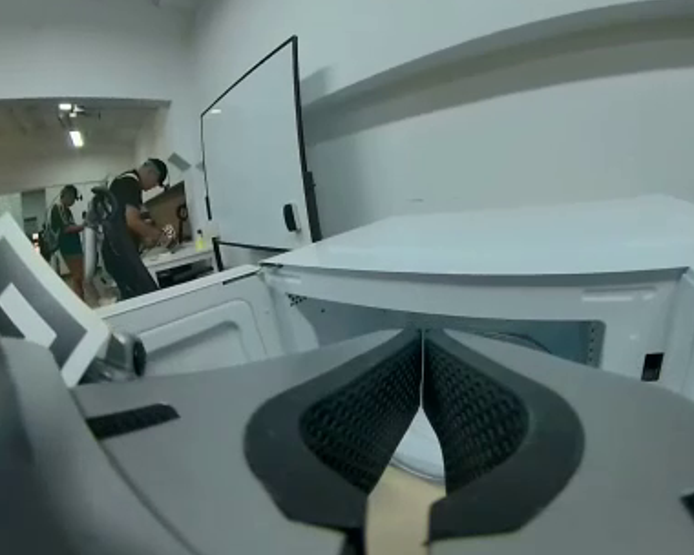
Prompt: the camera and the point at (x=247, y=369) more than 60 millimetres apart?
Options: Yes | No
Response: Yes

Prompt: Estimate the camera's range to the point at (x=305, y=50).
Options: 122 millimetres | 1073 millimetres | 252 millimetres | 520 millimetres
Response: 1073 millimetres

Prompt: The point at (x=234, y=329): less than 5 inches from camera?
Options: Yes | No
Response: No

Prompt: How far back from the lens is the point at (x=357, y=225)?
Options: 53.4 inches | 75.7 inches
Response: 53.4 inches

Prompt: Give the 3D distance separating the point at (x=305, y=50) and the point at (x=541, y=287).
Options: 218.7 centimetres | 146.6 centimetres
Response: 146.6 centimetres

